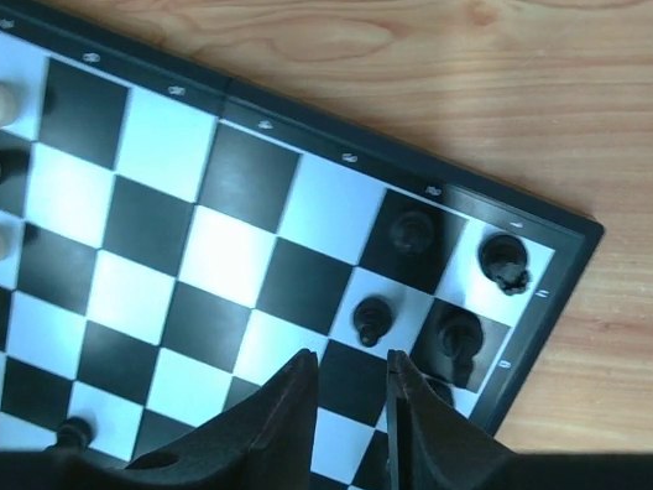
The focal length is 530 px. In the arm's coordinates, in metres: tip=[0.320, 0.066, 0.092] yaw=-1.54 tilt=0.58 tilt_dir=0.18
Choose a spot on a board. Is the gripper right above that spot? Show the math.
Board: pixel (197, 204)
Where the gripper would land: (370, 303)
Gap right in the image: about -0.065 m
Gap up in the image: about 0.035 m
Image right, in the arm's axes = (cos(yaw), sin(yaw)) = (cos(-1.54), sin(-1.54)) = (0.031, -1.000)
Image up, in the arm's axes = (-sin(yaw), cos(yaw)) = (1.000, 0.031)
Move = gap right * image right + gap up * image up = -0.065 * (0.031, -1.000) + 0.035 * (1.000, 0.031) = (0.033, 0.066) m
New position = tip + move = (0.320, 0.066) + (0.033, 0.066) = (0.353, 0.132) m
Distance to move = sqrt(0.033^2 + 0.066^2) = 0.074 m
Lined up (within 0.02 m)? 0.074 >= 0.02, so no
